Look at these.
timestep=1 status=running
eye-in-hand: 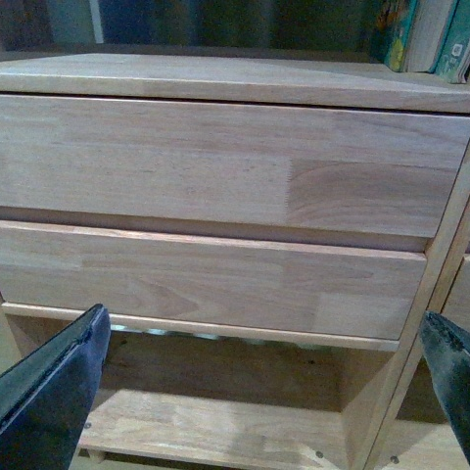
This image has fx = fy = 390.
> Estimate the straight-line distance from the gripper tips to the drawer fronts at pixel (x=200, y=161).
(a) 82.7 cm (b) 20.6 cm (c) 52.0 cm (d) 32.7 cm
d
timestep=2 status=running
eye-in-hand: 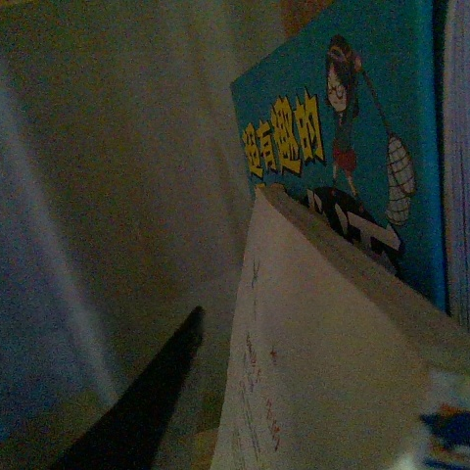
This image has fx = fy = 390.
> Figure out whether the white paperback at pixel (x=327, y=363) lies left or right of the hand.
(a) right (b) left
a
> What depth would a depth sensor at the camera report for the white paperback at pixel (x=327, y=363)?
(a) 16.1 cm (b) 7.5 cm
b
